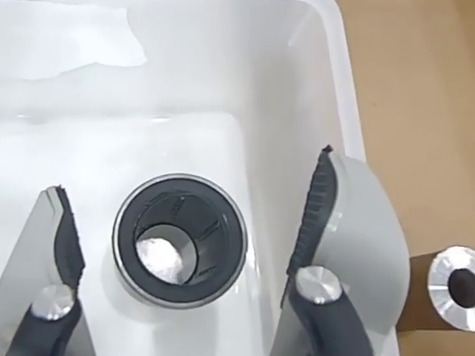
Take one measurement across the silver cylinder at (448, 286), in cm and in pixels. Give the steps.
True size: about 3.7 cm
Endpoints: (448, 247), (448, 330)
Size in the image = 330 - 247 = 83 px
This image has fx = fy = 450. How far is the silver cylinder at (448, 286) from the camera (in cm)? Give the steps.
Distance = focal length * true size / size in the image = 450 * 3.7 / 83 = 20.1 cm
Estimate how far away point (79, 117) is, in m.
0.244
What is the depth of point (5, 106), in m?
0.231
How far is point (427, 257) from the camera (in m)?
0.206
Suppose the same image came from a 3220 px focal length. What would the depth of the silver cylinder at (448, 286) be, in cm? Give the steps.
Distance = focal length * true size / size in the image = 3220 * 3.7 / 83 = 143.5 cm
